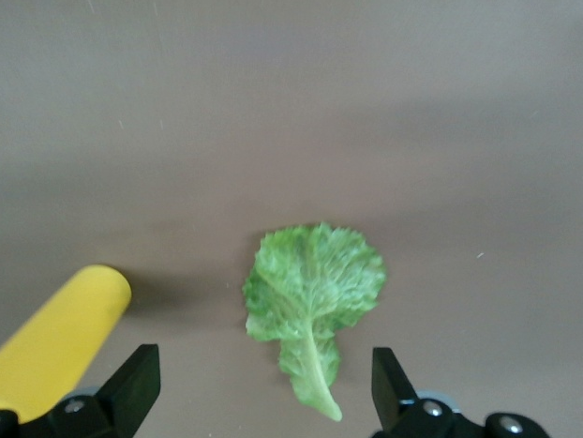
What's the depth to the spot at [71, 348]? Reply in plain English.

0.215 meters from the camera.

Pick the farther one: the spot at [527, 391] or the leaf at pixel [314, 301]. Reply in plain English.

The spot at [527, 391], it's more distant.

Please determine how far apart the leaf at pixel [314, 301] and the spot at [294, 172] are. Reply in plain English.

0.104 meters or so.

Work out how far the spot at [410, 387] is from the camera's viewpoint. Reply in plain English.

The spot at [410, 387] sits about 0.116 meters away.

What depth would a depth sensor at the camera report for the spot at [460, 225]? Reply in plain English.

0.297 meters, roughly.

